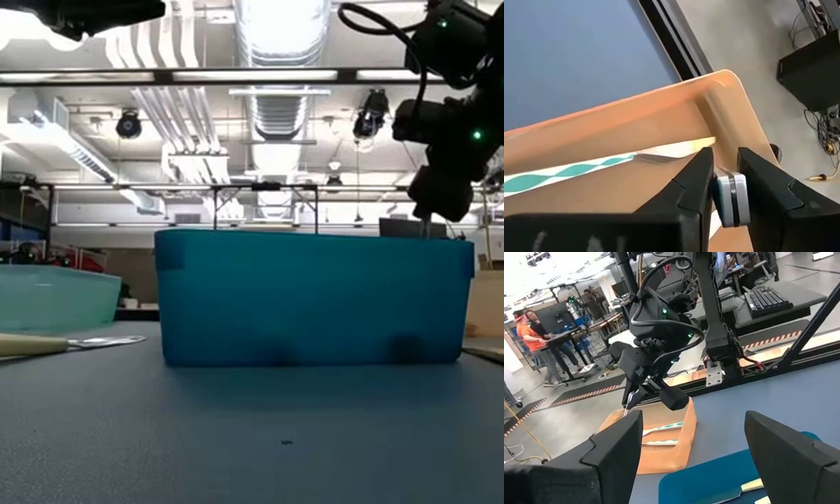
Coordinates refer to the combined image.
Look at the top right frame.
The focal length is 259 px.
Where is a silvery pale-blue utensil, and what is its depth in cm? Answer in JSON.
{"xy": [729, 200], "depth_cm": 7.9}
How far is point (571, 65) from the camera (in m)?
0.23
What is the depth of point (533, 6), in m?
0.23
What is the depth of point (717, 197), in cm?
8.1
